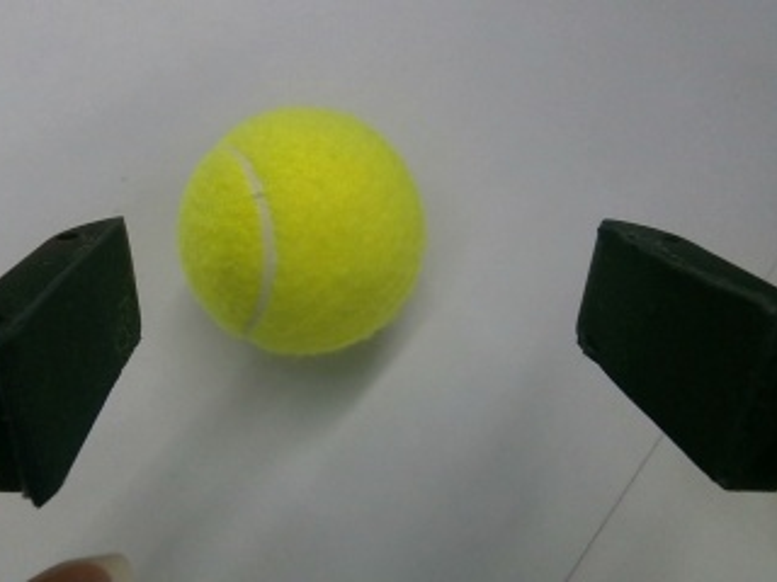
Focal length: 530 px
* **the tennis ball distance to camera:** 0.116 meters
* **the tennis ball grasp width:** 0.060 meters
